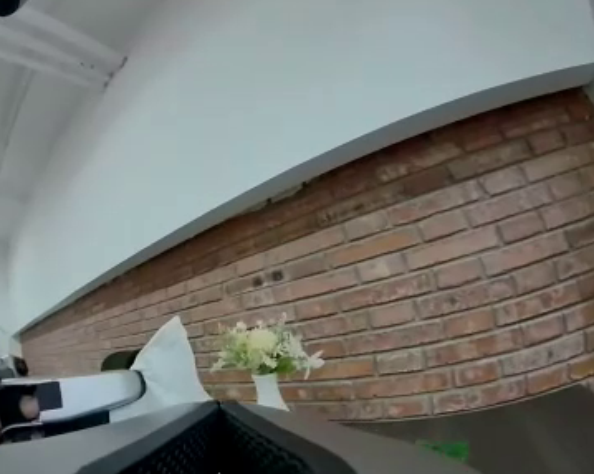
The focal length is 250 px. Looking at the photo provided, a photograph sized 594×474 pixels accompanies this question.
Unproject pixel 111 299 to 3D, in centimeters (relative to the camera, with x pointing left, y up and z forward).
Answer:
(99.2, -32.1, 106.9)

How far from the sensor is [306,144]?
0.639 m

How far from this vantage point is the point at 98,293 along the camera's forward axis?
113.4 cm

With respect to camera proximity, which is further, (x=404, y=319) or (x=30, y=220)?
(x=30, y=220)

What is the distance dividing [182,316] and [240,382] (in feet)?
1.144

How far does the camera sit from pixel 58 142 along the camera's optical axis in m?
1.575

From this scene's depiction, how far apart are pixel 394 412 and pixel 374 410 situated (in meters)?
0.051

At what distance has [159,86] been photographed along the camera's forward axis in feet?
3.205

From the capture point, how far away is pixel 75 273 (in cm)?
104.0

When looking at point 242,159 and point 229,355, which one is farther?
point 242,159

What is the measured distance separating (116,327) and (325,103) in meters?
1.350

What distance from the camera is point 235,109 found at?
0.754m

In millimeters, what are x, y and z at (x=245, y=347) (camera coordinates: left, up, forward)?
(105, -241, 500)

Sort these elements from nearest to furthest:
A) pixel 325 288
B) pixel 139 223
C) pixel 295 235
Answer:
1. pixel 325 288
2. pixel 295 235
3. pixel 139 223

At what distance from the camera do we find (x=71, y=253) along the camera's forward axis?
3.569 feet

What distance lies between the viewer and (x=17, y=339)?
1.780 metres

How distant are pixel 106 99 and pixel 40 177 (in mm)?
1528

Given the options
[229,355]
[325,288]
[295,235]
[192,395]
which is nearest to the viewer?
[192,395]

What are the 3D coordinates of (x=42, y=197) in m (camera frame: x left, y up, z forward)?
(2.324, 0.502, 1.586)

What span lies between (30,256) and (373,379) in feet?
9.712

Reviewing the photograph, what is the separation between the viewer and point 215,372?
2.476 feet

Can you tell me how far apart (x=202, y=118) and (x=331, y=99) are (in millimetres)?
449

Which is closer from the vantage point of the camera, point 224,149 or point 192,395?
point 192,395
